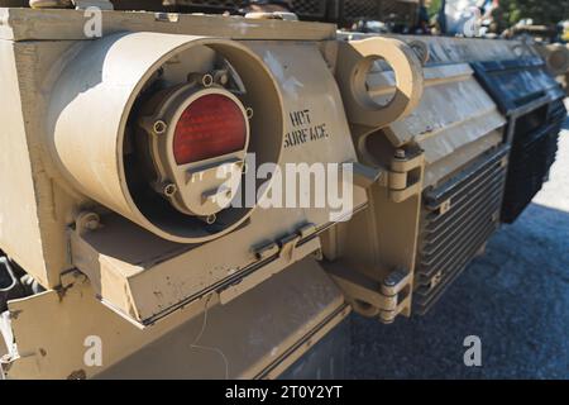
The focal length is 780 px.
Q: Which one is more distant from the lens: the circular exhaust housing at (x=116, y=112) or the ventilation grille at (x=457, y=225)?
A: The ventilation grille
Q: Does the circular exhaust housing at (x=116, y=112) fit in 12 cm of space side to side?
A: No
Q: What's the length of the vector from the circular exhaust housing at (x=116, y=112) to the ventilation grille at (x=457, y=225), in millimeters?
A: ~1046 mm
